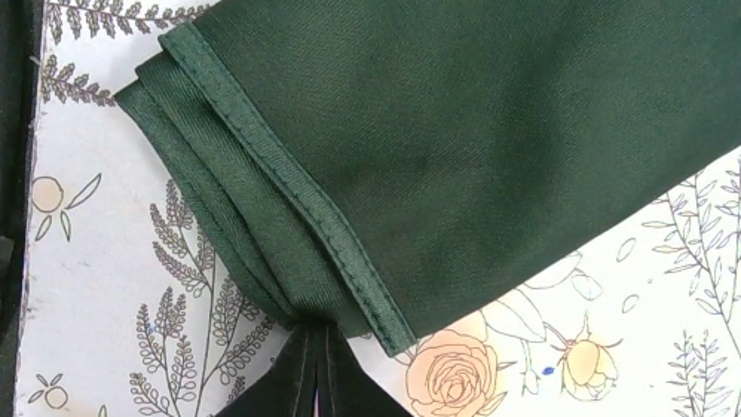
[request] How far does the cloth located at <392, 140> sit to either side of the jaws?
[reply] Right by 1.7 cm.
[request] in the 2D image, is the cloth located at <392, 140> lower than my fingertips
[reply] No.
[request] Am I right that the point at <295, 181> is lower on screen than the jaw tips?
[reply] No.
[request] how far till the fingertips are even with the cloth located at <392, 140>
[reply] Approximately 2.4 cm.
